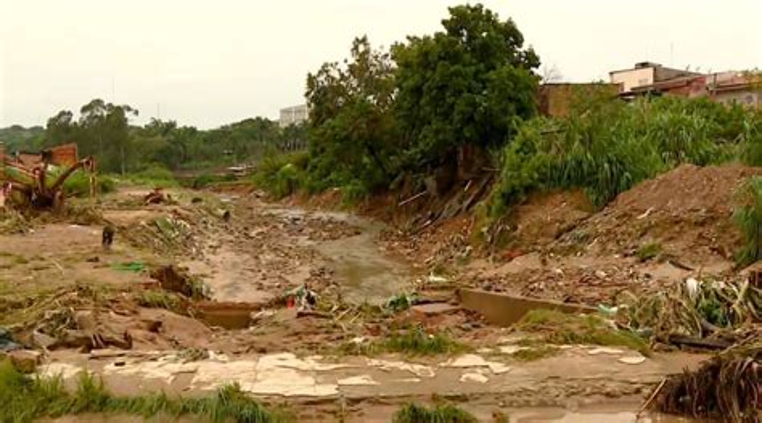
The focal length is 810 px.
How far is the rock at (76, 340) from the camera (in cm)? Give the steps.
Edge pixels: (58, 340), (94, 343)
True size ~ 37.8 cm
Size in the image = sqrt((94 - 58)**2 + (343 - 340)**2) = 36 px
Distance from the camera = focal length * true size / size in the image = 810 * 37.8 / 36 = 850.5 cm
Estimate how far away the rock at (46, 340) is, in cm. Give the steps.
Edge pixels: (32, 332), (55, 343)
True size ~ 26.9 cm
Size in the image = sqrt((55 - 32)**2 + (343 - 332)**2) = 25 px
Distance from the camera = focal length * true size / size in the image = 810 * 26.9 / 25 = 871.6 cm
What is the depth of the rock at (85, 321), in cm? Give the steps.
Edge pixels: (74, 320), (96, 320)
True size ~ 24.0 cm
Size in the image = 96 - 74 = 22 px
Distance from the camera = focal length * true size / size in the image = 810 * 24.0 / 22 = 883.6 cm
